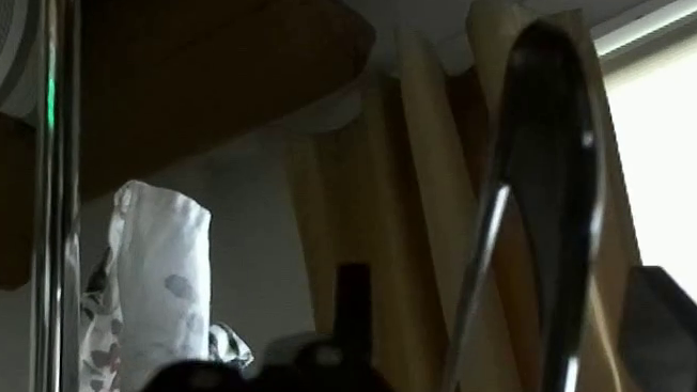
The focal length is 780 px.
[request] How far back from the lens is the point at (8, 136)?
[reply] 1.395 m
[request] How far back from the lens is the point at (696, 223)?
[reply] 1.236 m
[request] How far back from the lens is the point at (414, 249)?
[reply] 1.201 m
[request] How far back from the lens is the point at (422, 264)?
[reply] 1.192 m
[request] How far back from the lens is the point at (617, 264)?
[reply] 1.068 m
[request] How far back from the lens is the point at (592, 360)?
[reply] 0.959 m
